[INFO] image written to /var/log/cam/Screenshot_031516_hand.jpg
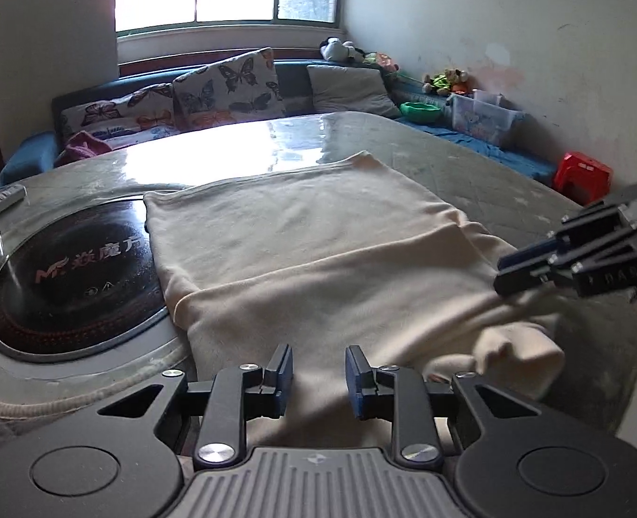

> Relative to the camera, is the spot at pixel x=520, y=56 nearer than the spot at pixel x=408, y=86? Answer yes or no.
yes
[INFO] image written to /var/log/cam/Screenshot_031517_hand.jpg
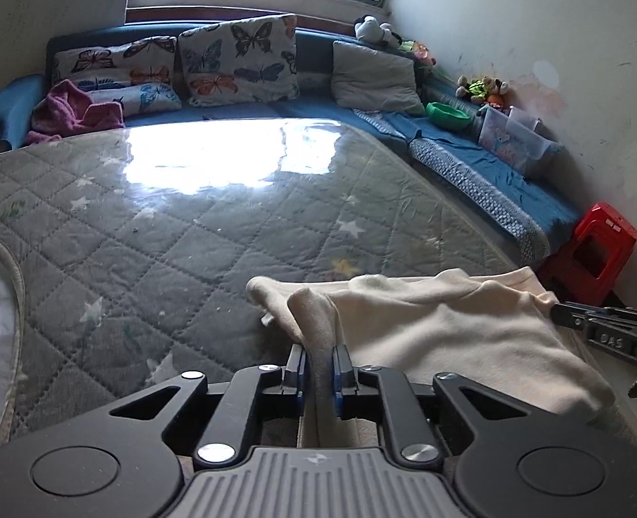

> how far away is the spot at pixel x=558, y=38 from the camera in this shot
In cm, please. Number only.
132
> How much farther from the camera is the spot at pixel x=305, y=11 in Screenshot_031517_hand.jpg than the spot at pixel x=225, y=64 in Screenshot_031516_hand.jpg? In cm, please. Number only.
51
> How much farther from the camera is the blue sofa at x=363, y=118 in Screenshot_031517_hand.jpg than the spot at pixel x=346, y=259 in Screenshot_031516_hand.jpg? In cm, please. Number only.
143
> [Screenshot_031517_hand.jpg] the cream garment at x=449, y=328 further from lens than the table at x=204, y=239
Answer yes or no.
no
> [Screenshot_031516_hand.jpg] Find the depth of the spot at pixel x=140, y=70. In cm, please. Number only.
175
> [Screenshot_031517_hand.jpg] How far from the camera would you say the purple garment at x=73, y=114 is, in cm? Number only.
97
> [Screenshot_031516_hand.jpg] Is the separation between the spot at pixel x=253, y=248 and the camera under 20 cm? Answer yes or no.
no
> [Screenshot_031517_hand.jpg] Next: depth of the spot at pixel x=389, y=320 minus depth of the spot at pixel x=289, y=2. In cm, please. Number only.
-186
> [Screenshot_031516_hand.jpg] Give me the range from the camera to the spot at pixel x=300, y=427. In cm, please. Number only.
14
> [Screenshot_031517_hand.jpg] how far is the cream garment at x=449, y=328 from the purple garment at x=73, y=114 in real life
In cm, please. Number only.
137
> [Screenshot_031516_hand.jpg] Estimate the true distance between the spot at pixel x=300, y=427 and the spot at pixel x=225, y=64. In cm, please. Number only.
199
